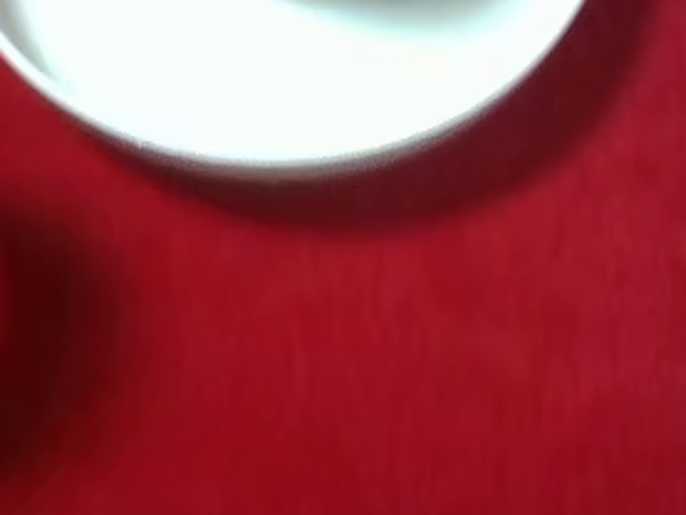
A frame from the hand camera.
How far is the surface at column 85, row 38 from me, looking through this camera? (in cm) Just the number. 46.8
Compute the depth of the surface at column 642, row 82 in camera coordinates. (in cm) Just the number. 47.5
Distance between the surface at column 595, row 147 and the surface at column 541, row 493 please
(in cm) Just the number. 11.0
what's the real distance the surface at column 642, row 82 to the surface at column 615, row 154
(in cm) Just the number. 2.7
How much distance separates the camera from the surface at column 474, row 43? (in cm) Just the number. 47.1
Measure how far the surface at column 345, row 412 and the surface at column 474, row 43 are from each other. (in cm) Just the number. 12.5
